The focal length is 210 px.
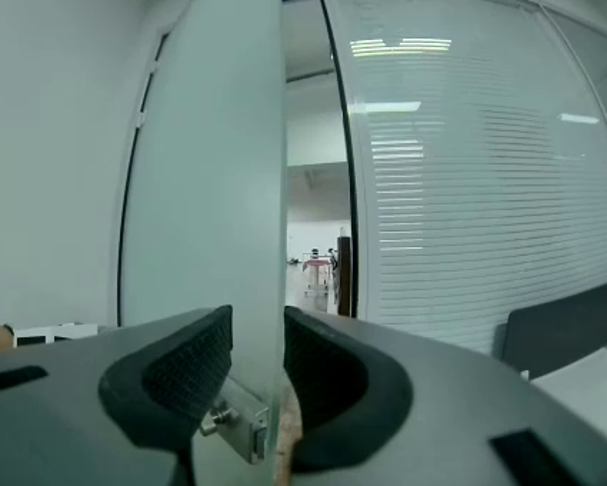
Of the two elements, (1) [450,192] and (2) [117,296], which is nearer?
(1) [450,192]

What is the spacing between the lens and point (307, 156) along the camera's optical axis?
8.452 ft

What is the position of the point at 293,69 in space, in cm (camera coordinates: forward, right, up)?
(234.5, -3.6, 231.4)

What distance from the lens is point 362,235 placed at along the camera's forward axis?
1.894ft

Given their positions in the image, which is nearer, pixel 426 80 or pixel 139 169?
pixel 426 80

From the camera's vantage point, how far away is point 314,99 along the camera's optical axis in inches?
99.51

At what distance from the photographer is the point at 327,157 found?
256.2cm

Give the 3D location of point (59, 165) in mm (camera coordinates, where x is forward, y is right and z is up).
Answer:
(519, -1036, 288)

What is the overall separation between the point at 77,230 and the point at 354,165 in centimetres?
116.6

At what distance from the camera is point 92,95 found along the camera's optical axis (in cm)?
58.0

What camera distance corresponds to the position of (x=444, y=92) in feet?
1.815

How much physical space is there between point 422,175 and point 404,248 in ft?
0.679

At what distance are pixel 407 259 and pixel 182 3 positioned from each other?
5.679 feet

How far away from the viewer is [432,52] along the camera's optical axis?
550 mm

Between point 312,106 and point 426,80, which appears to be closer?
point 426,80

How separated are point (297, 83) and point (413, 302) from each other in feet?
10.121

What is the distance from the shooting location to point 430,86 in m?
0.558
